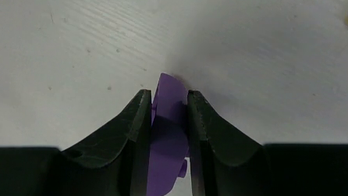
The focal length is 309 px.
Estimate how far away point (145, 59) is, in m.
0.17
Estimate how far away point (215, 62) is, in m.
0.16
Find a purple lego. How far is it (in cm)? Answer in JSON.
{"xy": [169, 137], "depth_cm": 13.5}
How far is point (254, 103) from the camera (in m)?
0.16
